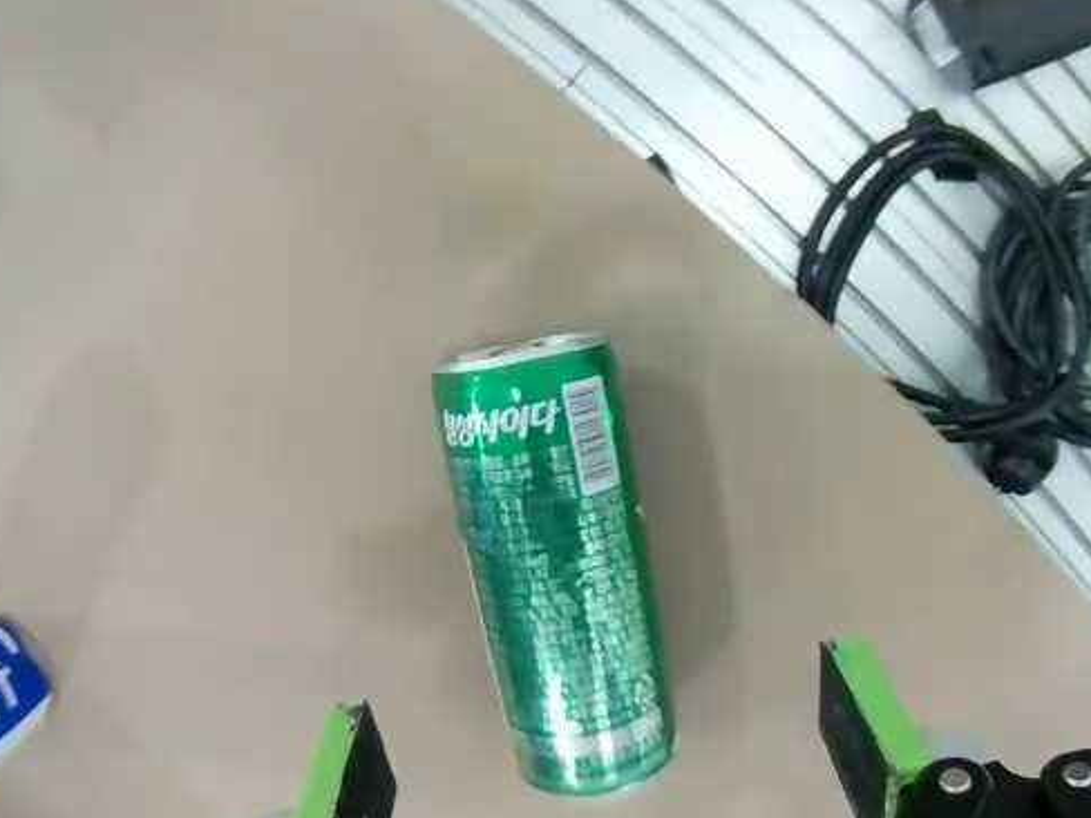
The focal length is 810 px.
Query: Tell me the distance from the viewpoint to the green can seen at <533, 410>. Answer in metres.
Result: I'd say 0.195 metres.
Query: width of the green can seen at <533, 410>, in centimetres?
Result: 4.6 centimetres
